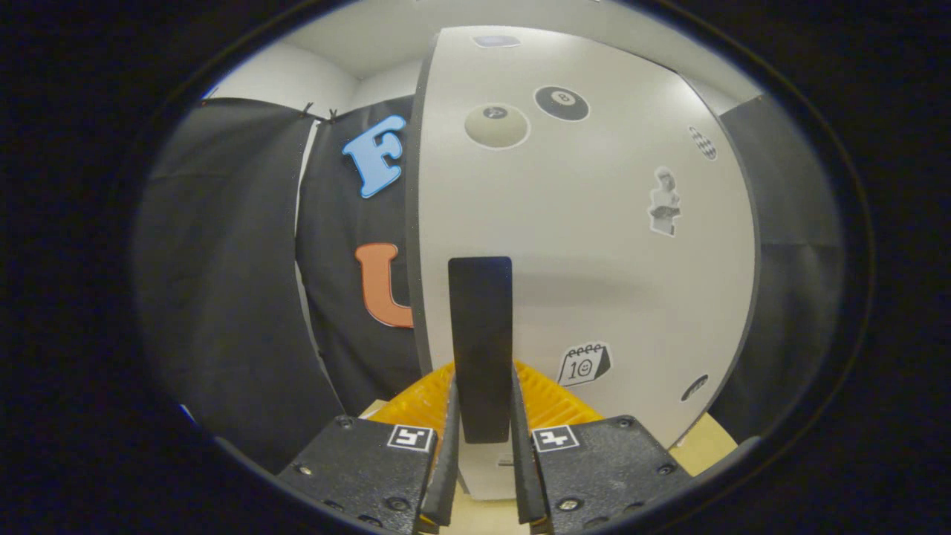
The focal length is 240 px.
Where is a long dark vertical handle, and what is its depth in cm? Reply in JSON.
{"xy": [480, 273], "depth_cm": 13.0}
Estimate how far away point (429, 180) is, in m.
0.150
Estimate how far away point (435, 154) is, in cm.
14.8
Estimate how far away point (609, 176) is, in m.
0.151
